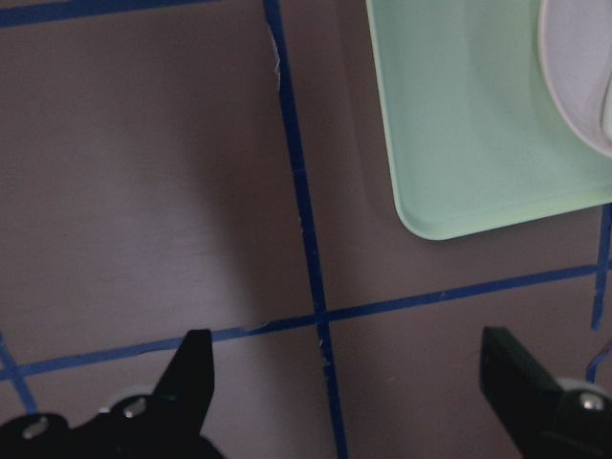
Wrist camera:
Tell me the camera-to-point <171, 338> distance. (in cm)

Approximately 34.2 centimetres.

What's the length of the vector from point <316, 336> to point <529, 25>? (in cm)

Approximately 26.9 centimetres.

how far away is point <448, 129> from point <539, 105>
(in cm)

Approximately 6.8 centimetres.

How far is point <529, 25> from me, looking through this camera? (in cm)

Approximately 29.6 centimetres.

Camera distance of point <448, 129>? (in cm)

Approximately 31.3 centimetres.

